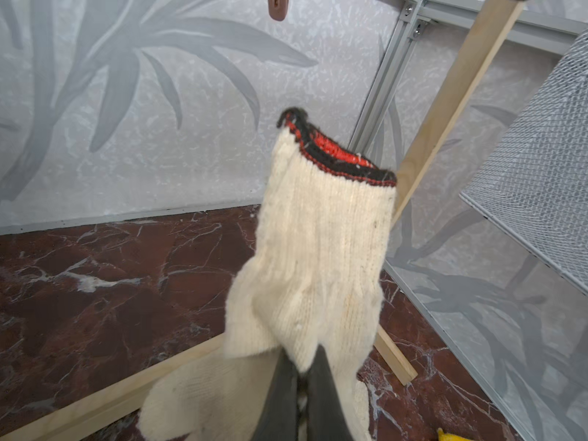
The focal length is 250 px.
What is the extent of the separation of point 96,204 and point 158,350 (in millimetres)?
251

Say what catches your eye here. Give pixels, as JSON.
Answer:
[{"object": "held glove", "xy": [319, 248]}]

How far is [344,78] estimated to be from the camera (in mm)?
461

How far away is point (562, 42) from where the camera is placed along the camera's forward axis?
267mm

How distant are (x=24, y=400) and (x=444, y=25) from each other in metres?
0.671

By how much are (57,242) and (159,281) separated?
0.143 m

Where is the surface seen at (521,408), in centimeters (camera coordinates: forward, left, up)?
(36.6, -35.1, -27.2)

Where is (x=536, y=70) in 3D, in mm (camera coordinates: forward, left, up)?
(306, -315, 183)

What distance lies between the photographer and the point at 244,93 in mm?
399

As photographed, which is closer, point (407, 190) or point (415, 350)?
point (407, 190)

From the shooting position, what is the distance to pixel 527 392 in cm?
35.7

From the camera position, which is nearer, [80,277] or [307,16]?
[80,277]

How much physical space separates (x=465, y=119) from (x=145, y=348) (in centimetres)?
53.4

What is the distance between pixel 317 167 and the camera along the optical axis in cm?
9.0

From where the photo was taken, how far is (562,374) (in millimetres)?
321

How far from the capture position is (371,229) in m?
0.094

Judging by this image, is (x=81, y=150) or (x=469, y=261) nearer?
(x=81, y=150)

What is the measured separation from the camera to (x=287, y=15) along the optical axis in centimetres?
35.7
